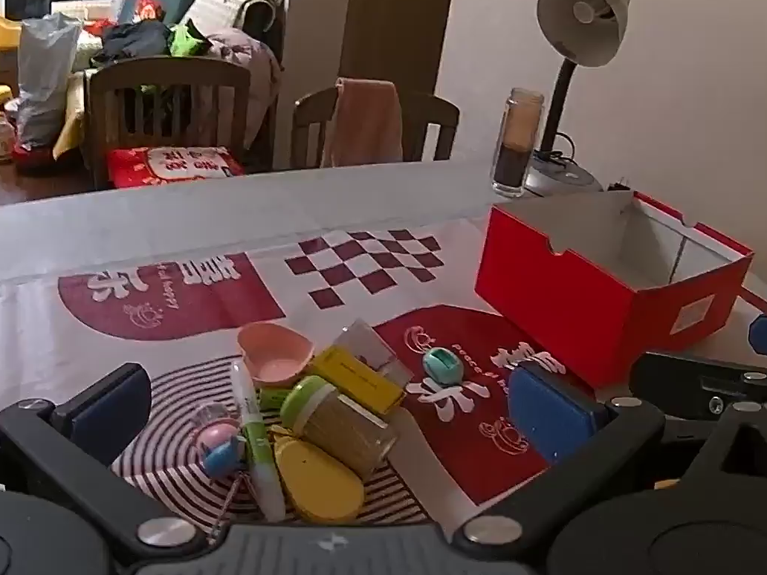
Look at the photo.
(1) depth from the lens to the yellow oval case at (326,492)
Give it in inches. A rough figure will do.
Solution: 14 inches
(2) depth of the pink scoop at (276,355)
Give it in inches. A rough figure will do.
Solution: 19 inches
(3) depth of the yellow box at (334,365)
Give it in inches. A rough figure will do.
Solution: 17 inches
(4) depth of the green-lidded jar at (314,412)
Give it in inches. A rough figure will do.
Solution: 15 inches
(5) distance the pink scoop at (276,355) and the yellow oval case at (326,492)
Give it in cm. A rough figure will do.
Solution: 16 centimetres
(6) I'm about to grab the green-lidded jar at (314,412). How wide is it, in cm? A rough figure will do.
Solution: 4 centimetres
